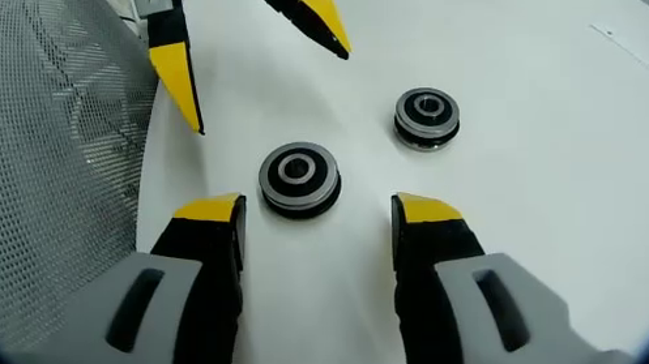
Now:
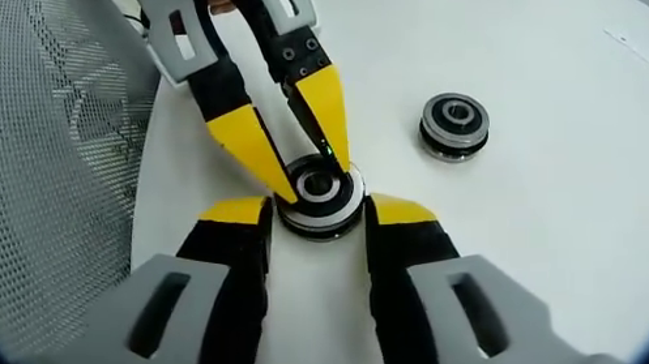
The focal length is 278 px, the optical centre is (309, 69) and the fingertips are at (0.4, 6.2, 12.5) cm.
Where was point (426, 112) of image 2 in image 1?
[399, 106]
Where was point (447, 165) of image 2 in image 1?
[420, 154]
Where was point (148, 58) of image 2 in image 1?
[144, 58]
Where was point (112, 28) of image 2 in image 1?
[110, 29]
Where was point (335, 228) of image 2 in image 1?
[311, 207]
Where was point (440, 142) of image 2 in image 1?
[412, 133]
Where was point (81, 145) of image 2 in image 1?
[82, 144]
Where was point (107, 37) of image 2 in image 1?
[105, 38]
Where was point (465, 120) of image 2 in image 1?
[435, 113]
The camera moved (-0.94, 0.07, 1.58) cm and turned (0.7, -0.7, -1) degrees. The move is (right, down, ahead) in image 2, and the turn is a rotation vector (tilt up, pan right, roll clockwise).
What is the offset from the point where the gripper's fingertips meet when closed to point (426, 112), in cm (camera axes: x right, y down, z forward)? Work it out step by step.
Match in image 1: (399, 106)
Lens distortion: too large to triangulate
Depth ≈ 14.7 cm
Right of the camera ≈ 6.6 cm
Down from the camera ≈ 2.5 cm
Offset = (right, down, depth) - fingertips = (6.6, 2.5, 14.7) - (0.4, 6.2, 12.5) = (6.2, -3.7, 2.2) cm
Would closing now pinch that exact spot? no
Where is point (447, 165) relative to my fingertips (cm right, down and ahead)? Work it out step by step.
Match in image 1: (420, 154)
Lens distortion: too large to triangulate
Depth ≈ 13.3 cm
Right of the camera ≈ 7.6 cm
Down from the camera ≈ 5.3 cm
Offset = (right, down, depth) - fingertips = (7.6, 5.3, 13.3) - (0.4, 6.2, 12.5) = (7.2, -0.9, 0.8) cm
Would closing now pinch that exact spot? no
